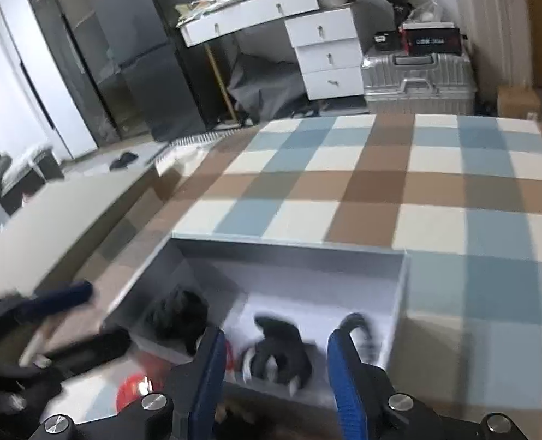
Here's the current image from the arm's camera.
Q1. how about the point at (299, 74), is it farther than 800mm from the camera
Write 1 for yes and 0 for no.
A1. 1

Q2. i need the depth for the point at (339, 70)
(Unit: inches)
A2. 61.6in

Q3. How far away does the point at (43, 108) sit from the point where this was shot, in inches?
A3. 101.5in

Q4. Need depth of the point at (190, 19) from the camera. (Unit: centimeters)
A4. 164.0cm

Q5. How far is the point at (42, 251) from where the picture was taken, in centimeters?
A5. 38.5cm

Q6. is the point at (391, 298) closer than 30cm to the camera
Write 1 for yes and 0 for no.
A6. 1

